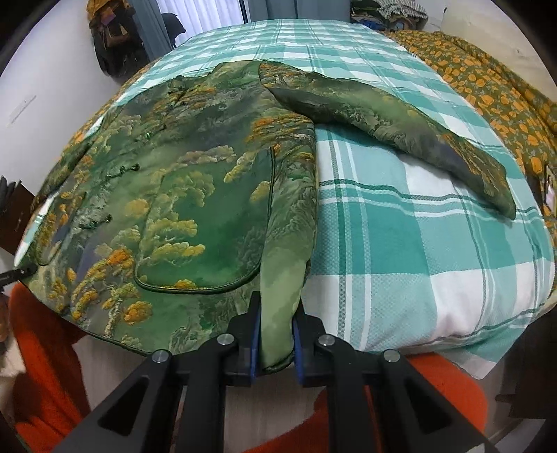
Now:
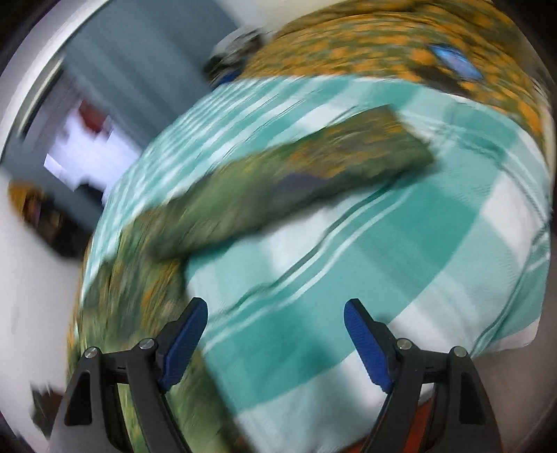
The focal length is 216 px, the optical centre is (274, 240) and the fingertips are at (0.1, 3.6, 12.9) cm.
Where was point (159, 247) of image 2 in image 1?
[299, 97]
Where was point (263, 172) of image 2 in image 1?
[427, 126]
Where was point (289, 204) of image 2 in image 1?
[440, 160]
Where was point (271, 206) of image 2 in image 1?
[427, 150]
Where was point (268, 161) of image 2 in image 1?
[428, 122]
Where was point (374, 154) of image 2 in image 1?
[494, 184]
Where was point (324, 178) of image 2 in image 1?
[466, 167]
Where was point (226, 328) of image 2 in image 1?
[363, 196]
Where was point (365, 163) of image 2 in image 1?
[488, 184]
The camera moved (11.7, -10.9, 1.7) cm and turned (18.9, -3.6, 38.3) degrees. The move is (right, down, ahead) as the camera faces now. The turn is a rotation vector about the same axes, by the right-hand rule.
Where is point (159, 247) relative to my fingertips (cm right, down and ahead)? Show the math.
Same point in image 1: (299, 97)
Lens distortion: large, but it mostly cancels out here
Without the rotation = (299, 97) rotated by (-18.9, 3.6, -38.3) degrees = (248, 188)
Parallax in x = 248 - 159 = 89 px
Pixels from centre = 248 - 274 = -26 px
Depth = (focal length × move right - pixels from centre × move ahead) / parallax = (216 × 11.7 - (-26) × 1.7) / 89 = (2527.2 - (-44.2)) / 89 = 2571.4 / 89 = 28.9 cm
Right of the camera ≈ -17.0 cm
Down from the camera ≈ 1.1 cm
Offset = (right, down, depth) - fingertips = (-17.0, 1.1, 28.9) - (0.1, 3.6, 12.9) = (-17.1, -2.5, 16.0) cm
Is that point where the fingertips would close? no
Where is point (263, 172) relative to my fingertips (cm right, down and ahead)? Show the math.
Same point in image 1: (427, 126)
Lens distortion: too large to triangulate
Estimated depth ≈ 24.1 cm
Right of the camera ≈ -1.3 cm
Down from the camera ≈ -7.8 cm
Offset = (right, down, depth) - fingertips = (-1.3, -7.8, 24.1) - (0.1, 3.6, 12.9) = (-1.4, -11.4, 11.2) cm
Is that point where the fingertips would close? no
